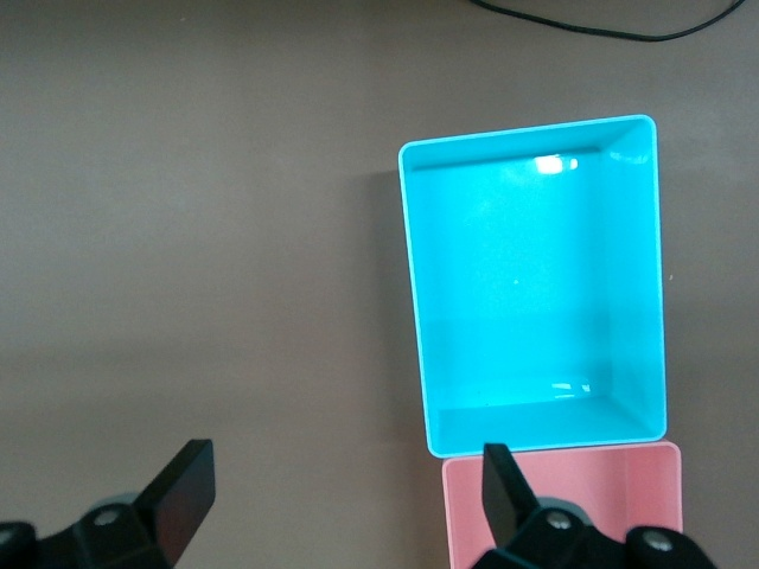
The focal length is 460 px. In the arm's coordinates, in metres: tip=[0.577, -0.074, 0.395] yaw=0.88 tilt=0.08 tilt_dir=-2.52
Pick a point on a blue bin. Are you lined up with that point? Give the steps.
Blue bin: at (534, 240)
Where the gripper would land: (394, 303)
Error right in the image ≈ 0.166 m
Error up in the image ≈ 0.076 m
Image right, in the arm's axes = (cos(yaw), sin(yaw)) = (cos(0.88), sin(0.88)) = (0.637, 0.771)
Image up, in the arm's axes = (-sin(yaw), cos(yaw)) = (-0.771, 0.637)
Move = error right · image right + error up · image up = 0.166 · (0.637, 0.771) + 0.076 · (-0.771, 0.637) = (0.047, 0.176) m
Goal = tip + move = (0.577, -0.074) + (0.047, 0.176) = (0.624, 0.102) m
Length of the move = √(0.047² + 0.176²) = 0.182 m
Lined up (within 0.02 m)? 0.182 ≥ 0.02, so no
